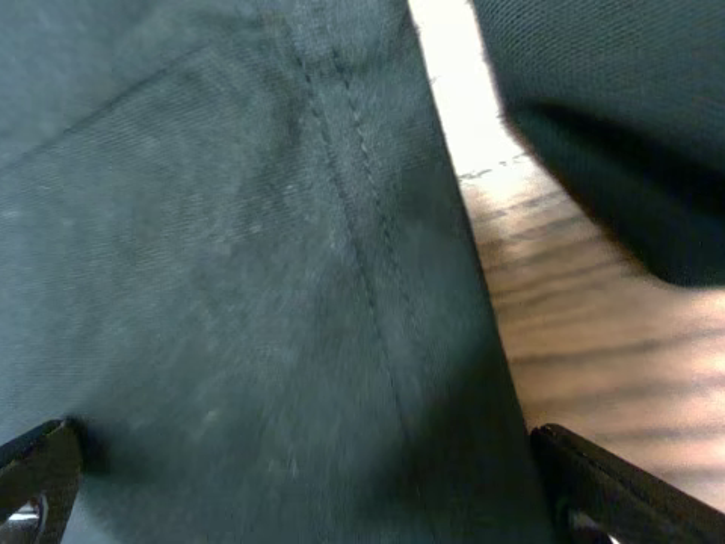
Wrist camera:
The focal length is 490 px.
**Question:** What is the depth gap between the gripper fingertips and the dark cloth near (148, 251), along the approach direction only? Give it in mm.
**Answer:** 30 millimeters

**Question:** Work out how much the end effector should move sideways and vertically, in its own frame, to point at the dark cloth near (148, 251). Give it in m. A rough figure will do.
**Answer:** left: 0.03 meters, then up: 0.03 meters

